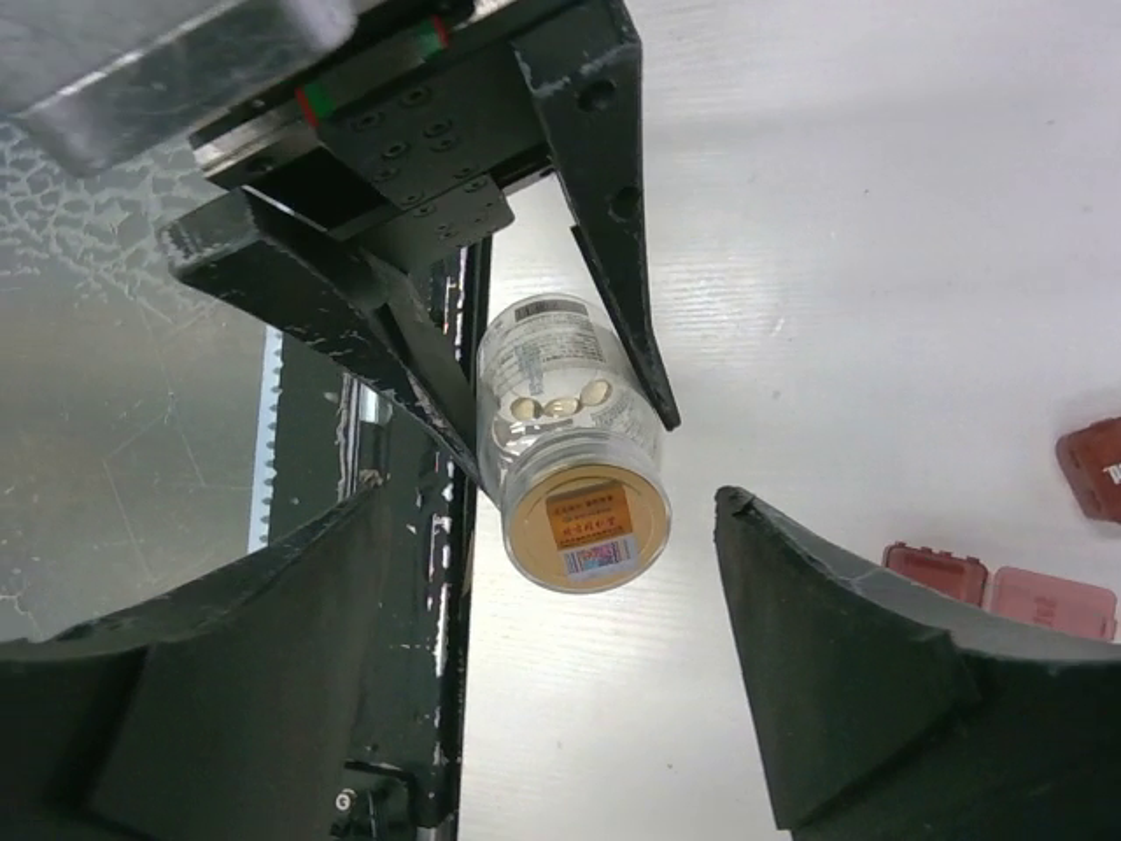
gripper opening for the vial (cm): 5
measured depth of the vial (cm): 16
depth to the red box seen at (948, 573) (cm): 28
